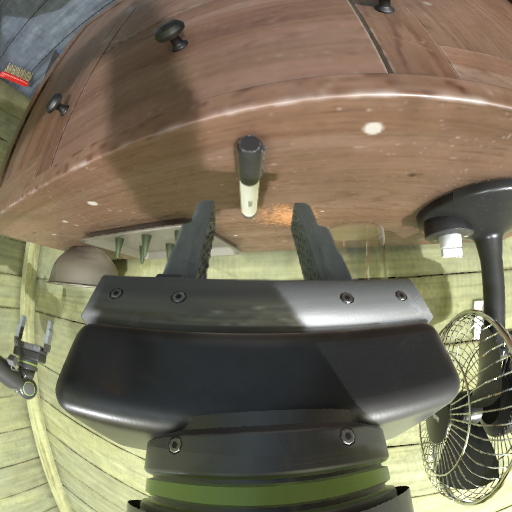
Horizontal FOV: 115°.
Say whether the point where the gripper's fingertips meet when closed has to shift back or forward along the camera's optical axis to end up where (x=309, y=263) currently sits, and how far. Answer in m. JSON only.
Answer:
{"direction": "back", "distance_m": 0.046}

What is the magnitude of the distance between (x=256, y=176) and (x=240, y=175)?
1.3 cm

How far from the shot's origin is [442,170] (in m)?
0.179

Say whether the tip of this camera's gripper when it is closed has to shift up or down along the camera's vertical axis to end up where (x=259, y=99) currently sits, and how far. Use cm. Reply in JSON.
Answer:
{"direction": "up", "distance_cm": 6.8}

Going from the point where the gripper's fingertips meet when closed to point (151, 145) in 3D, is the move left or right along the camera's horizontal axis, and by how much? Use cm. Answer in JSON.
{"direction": "left", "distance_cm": 7.7}

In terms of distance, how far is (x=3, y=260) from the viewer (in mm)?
729

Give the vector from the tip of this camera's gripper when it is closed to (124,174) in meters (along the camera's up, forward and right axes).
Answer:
(0.049, 0.046, -0.121)

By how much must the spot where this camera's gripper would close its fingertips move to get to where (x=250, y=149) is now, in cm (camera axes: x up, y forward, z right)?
(4.3, -0.6, -0.2)

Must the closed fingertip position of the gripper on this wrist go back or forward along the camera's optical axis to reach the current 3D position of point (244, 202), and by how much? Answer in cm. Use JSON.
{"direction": "forward", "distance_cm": 8.1}

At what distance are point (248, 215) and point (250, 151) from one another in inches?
4.86

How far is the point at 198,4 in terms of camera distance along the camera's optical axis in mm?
218

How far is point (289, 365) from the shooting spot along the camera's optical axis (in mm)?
55

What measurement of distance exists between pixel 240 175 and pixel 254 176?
0.012 m

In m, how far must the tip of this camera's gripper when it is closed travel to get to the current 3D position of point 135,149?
0.108

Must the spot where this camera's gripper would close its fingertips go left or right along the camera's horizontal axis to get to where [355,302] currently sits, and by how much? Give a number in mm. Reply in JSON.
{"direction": "right", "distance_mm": 32}

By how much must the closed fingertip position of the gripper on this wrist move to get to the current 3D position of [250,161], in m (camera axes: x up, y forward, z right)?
(0.037, 0.003, -0.002)

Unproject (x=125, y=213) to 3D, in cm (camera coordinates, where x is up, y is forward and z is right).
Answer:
(5.7, 31.0, -17.6)

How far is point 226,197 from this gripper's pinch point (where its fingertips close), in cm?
11.8

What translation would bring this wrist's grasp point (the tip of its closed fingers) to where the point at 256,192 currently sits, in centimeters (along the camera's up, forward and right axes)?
(3.0, 6.2, 0.2)

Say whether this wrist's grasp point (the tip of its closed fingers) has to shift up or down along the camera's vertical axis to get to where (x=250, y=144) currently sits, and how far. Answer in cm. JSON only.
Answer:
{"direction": "up", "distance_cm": 4.7}
